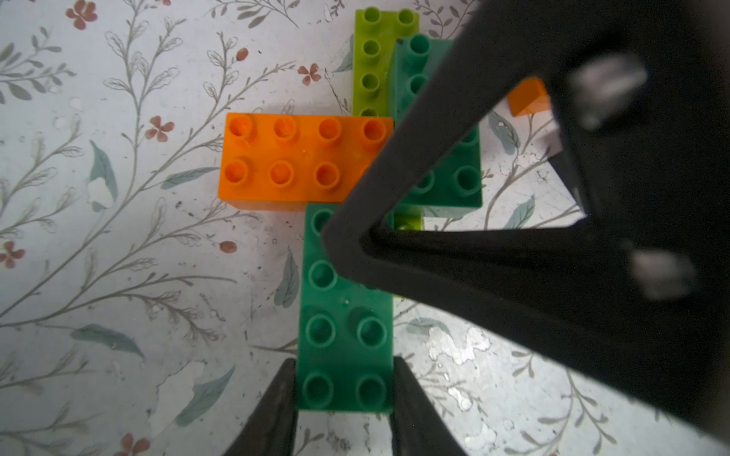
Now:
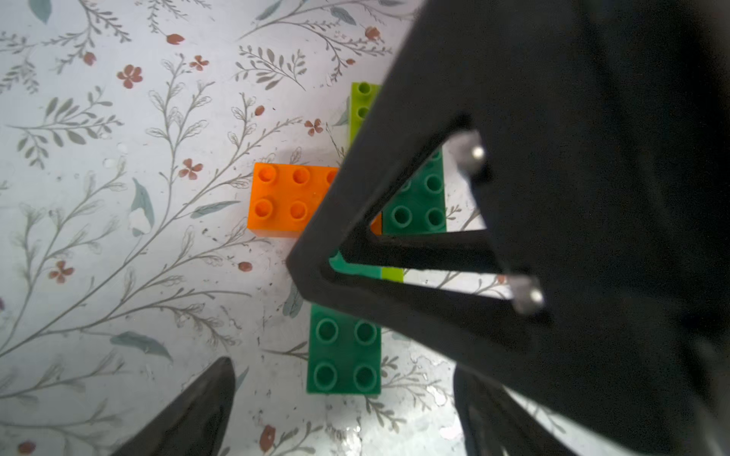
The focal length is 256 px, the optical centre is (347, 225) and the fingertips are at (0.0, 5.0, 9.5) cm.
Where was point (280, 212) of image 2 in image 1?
[258, 176]
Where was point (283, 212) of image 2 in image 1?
[261, 175]
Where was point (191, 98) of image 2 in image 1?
[158, 40]
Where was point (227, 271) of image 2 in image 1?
[207, 253]
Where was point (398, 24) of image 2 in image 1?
out of view
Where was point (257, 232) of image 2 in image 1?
[234, 203]
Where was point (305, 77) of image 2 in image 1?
[297, 11]
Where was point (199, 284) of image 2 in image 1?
[174, 268]
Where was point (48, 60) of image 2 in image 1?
out of view
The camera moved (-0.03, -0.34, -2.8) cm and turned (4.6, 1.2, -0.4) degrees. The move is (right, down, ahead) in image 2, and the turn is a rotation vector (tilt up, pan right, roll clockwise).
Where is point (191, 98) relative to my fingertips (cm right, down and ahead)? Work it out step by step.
In image 1: (158, 40)
Lens distortion: small
With the camera's turn undone = (158, 40) rotated by (-4.6, -1.2, 0.4) degrees = (161, 66)
Disparity in y = 66 − 98 = -32 px
Pixels from centre = 66 − 225 = -159 px
Depth = (focal length × move down − pixels from centre × move ahead) / disparity = (256 × (-0.34) − (-159) × (-2.8)) / (-32) = (-87.04 − 445.2) / (-32) = -532.24 / (-32) = 16.6 cm
Right of the camera ≈ -10.1 cm
Down from the camera ≈ -7.7 cm
Offset = (right, down, depth) − fingertips = (-10.1, -7.7, 16.6) − (0.0, 5.0, 9.5) = (-10.1, -12.7, 7.1) cm
Would the fingertips close on that exact spot? no
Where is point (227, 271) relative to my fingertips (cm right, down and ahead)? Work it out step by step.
In image 1: (207, 253)
Lens distortion: small
With the camera's turn undone = (207, 253) rotated by (-4.6, -1.2, 0.4) degrees = (198, 273)
Disparity in x = 198 − 227 = -29 px
Pixels from centre = 198 − 347 = -149 px
Depth = (focal length × move right − pixels from centre × move ahead) / disparity = (256 × (-0.03) − (-149) × (-2.8)) / (-29) = (-7.68 − 417.2) / (-29) = -424.88 / (-29) = 14.7 cm
Right of the camera ≈ -6.8 cm
Down from the camera ≈ 2.5 cm
Offset = (right, down, depth) − fingertips = (-6.8, 2.5, 14.7) − (0.0, 5.0, 9.5) = (-6.8, -2.5, 5.2) cm
Would the fingertips close on that exact spot? no
